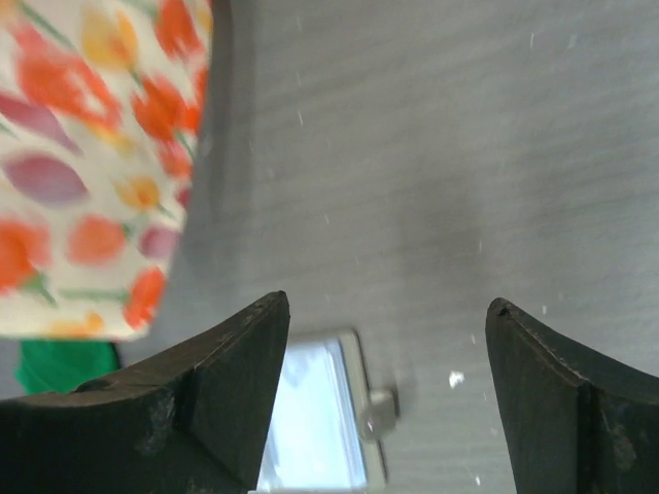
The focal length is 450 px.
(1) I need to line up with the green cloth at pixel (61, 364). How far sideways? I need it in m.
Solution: left by 0.263 m
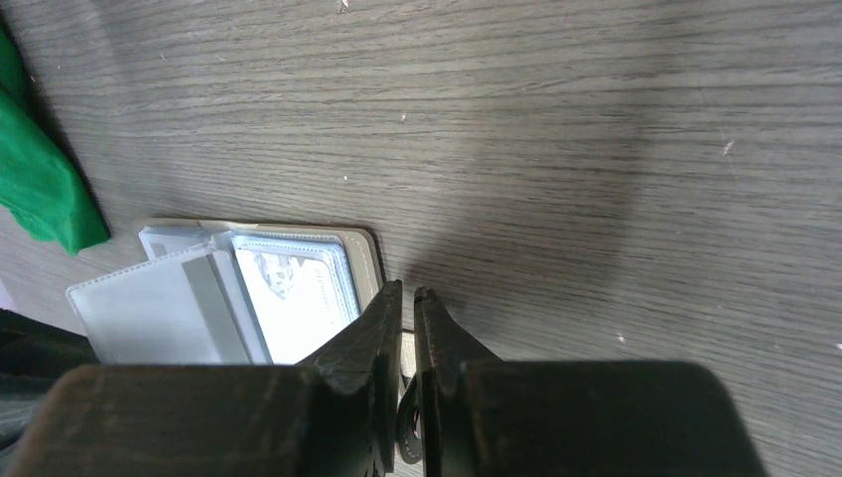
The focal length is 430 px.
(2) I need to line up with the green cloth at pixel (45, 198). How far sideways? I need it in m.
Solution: left by 0.222 m
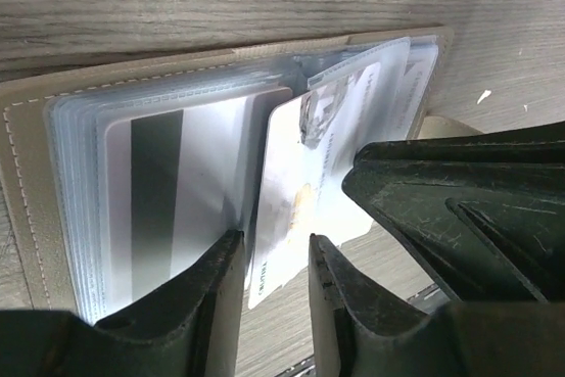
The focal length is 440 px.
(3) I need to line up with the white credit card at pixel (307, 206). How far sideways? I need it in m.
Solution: right by 0.013 m
